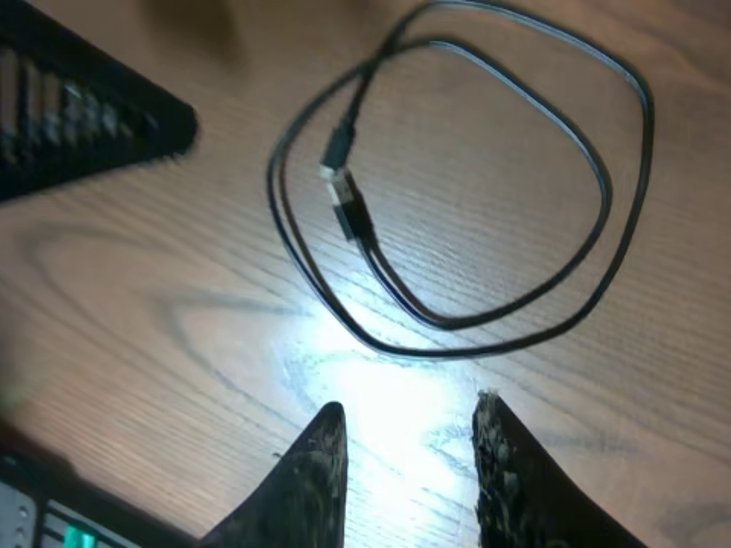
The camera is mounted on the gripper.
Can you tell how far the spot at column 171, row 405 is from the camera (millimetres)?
349 mm

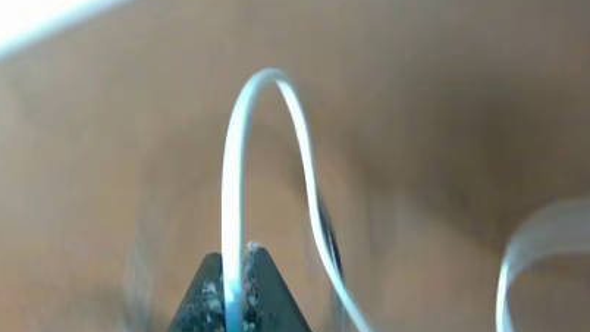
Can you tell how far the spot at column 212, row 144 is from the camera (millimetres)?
359 mm

